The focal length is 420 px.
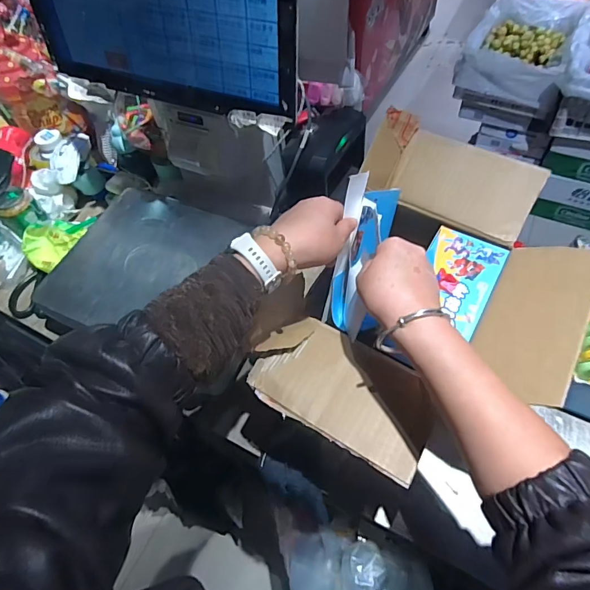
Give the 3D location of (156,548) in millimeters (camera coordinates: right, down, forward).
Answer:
(-405, 735, 1297)

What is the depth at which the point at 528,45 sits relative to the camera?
5.096 ft

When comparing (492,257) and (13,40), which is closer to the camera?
(492,257)

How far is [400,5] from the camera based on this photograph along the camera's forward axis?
6.443 feet

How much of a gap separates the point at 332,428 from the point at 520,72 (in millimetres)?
1585

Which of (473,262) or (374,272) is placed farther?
(473,262)

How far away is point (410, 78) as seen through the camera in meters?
2.534

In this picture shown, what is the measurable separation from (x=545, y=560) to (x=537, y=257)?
0.337m

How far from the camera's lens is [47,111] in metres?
0.840

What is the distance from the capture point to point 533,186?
50.5 cm

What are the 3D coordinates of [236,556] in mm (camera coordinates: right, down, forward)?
(-164, 738, 1262)

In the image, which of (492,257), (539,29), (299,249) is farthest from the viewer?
(539,29)

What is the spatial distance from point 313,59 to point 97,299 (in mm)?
475

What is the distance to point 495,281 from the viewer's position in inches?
19.64

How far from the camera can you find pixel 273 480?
0.579 metres

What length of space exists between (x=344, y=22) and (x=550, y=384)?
483 millimetres

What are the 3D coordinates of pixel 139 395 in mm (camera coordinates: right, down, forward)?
(-115, 73, 319)

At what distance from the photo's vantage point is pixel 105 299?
0.644 meters

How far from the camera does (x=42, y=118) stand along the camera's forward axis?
33.37 inches

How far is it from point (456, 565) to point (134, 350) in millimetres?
482

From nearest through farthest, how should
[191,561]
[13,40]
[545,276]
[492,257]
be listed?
[545,276], [492,257], [13,40], [191,561]

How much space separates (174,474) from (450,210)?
0.979m
